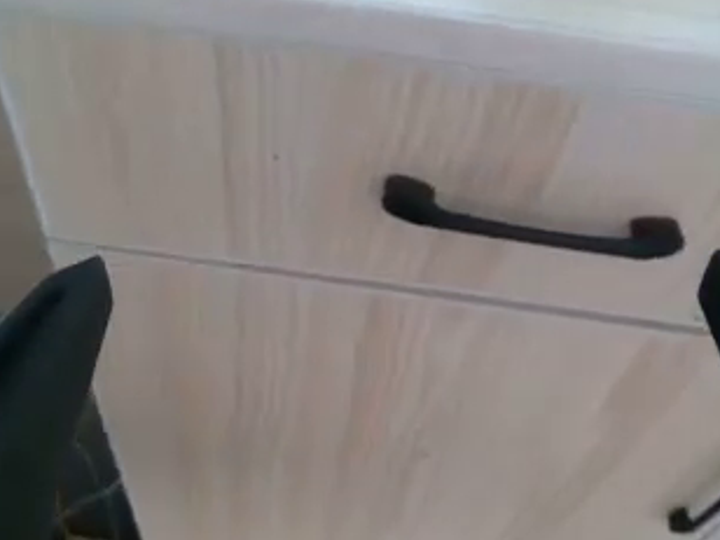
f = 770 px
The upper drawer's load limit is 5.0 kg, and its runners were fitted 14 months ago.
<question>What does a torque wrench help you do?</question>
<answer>It helps you tighten a bolt or nut to a specific torque.</answer>
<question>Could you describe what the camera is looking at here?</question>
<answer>The camera is looking closely at the front of a pale wood-grain cabinet with a light top edge. There is a drawer front with a dark handle, and below it another panel with part of a second handle at the lower right. Dark gripper fingers show at the left and right edges.</answer>
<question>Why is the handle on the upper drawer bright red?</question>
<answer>It isn't red; it's black.</answer>
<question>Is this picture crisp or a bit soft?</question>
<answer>It is a bit soft and blurry, with little fine detail.</answer>
<question>How much distance lies between the black handle at <531, 230> and the spot at pixel <293, 115>, point to point? Use a full sentence.</question>
<answer>The real-world distance between the black handle at <531, 230> and the spot at pixel <293, 115> is approximately 115 millimetres.</answer>
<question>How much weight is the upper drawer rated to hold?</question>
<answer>5.0 kg</answer>
